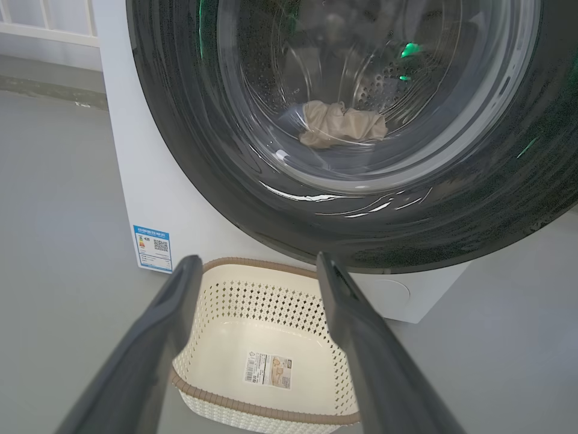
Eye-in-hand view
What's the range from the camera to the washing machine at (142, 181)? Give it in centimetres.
approx. 44.6 cm

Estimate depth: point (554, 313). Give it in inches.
approx. 30.0 in

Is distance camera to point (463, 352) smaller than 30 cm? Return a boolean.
false

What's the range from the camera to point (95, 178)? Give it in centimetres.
approx. 75.9 cm

